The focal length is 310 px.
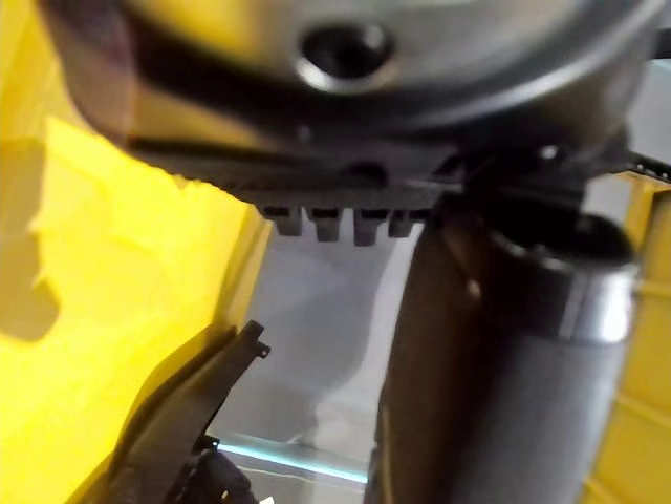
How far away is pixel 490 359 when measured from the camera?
4.7 cm

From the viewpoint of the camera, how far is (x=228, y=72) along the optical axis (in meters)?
0.043

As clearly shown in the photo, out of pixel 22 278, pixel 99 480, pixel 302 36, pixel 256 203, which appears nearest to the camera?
pixel 302 36

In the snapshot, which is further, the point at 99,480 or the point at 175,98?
the point at 99,480

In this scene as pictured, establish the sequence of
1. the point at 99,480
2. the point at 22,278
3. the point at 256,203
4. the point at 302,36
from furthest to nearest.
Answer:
the point at 99,480, the point at 22,278, the point at 256,203, the point at 302,36

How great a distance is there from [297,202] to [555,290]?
0.056 metres

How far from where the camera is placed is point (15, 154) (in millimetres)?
104

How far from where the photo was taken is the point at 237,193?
0.240 ft

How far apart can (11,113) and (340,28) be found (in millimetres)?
124

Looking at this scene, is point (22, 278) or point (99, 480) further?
point (99, 480)

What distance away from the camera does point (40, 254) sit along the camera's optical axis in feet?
0.414

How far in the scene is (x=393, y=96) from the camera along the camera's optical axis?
1.72 inches

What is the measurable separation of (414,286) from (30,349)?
167mm

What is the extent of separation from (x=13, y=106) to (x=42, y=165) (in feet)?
0.076

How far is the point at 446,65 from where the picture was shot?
0.136 feet

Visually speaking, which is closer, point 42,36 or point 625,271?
point 625,271

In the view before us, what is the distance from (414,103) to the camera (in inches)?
1.74

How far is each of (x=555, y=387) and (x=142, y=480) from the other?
261mm

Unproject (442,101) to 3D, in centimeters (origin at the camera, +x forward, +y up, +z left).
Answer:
(4.4, 2.3, -1.3)

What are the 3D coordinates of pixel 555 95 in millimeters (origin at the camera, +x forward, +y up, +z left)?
(44, 24, -29)

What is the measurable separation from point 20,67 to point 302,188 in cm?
11.0

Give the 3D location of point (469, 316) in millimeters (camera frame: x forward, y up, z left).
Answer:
(49, -7, -18)

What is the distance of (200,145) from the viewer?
51mm
